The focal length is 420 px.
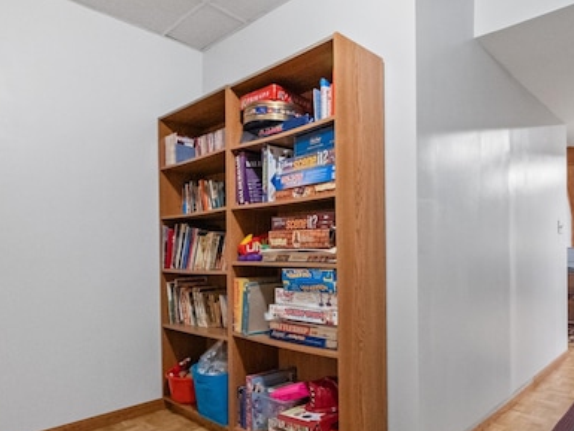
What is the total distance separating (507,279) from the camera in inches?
98.3

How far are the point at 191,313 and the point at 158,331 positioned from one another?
31cm

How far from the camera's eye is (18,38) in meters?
2.59

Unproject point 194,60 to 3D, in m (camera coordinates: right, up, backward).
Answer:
(-0.62, 1.09, -3.28)

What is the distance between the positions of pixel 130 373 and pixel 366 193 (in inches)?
76.0

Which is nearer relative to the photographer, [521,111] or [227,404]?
[227,404]

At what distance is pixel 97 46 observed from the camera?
9.34 feet

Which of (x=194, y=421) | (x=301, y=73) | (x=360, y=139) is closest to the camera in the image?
(x=360, y=139)

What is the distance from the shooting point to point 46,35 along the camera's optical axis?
2.68 m

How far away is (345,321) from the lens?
65.9 inches

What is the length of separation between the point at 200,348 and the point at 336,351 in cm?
160

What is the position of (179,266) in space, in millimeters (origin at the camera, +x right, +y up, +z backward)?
(-664, -344, -2841)

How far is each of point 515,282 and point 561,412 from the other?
0.85 m

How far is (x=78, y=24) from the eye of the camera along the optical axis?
2.79 m

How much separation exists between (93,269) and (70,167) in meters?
0.59

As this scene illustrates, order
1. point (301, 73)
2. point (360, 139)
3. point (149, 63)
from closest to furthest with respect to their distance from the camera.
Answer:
point (360, 139)
point (301, 73)
point (149, 63)

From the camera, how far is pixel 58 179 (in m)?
2.62

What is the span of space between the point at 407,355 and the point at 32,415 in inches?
79.5

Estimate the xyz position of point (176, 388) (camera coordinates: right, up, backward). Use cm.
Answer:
(-68, -111, -272)

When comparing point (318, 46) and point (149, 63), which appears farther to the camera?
point (149, 63)

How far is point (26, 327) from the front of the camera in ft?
7.97

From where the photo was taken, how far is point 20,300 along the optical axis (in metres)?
2.43

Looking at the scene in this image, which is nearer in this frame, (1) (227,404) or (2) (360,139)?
(2) (360,139)
